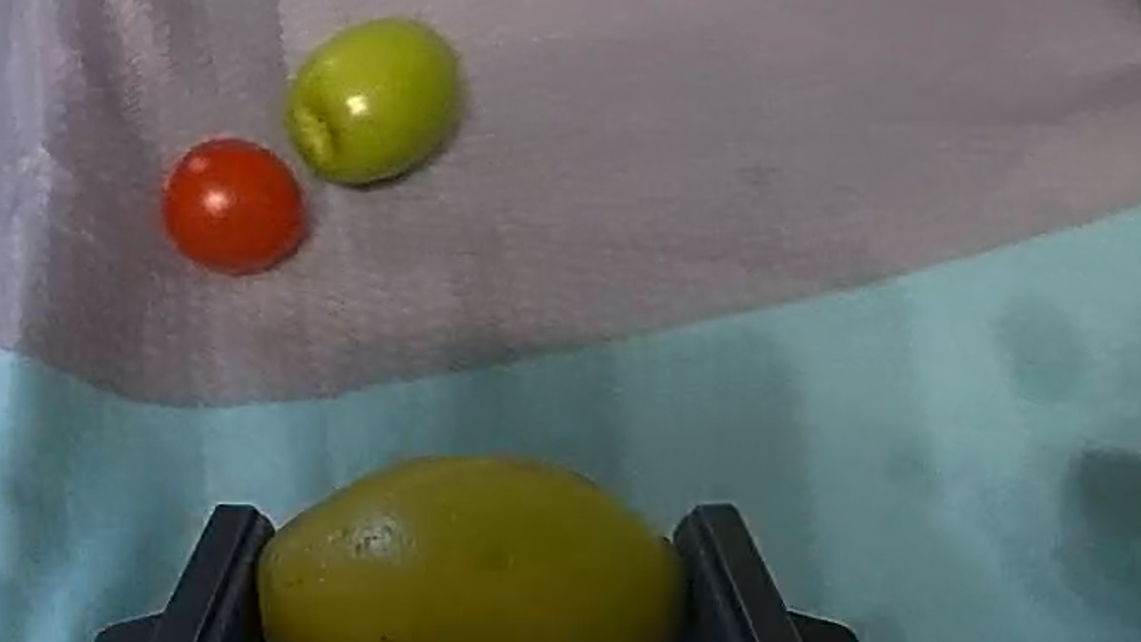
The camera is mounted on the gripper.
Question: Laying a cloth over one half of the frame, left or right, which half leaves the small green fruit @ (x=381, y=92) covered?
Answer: Left.

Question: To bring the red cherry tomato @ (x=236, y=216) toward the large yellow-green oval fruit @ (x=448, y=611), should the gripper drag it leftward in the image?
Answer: No.

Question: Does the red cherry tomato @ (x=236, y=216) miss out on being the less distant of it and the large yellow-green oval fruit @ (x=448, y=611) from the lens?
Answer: Yes.

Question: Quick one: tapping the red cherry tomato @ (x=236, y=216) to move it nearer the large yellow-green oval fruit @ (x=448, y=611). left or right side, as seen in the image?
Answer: Left.

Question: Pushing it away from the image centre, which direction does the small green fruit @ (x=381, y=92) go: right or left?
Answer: Left.

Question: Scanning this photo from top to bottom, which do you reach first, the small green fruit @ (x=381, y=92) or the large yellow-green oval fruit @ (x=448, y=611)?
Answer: The small green fruit.

